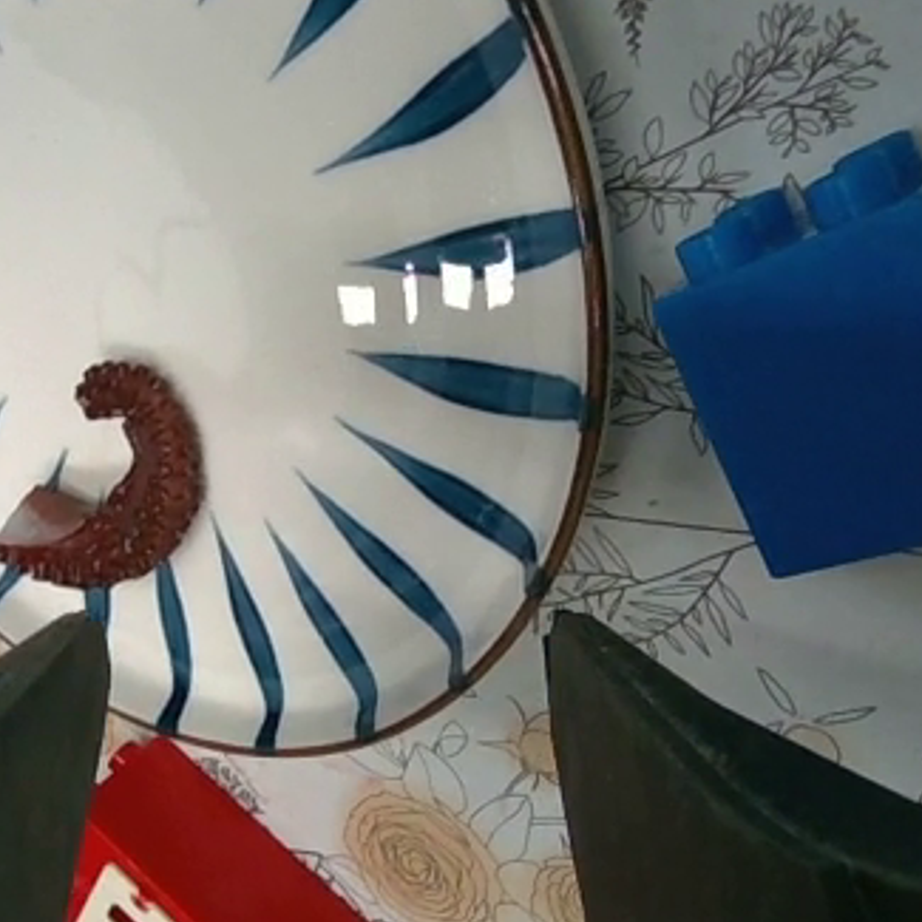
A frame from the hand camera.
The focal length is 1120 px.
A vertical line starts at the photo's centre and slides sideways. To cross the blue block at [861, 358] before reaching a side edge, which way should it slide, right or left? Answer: right
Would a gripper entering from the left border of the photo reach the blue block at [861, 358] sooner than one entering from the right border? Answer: no
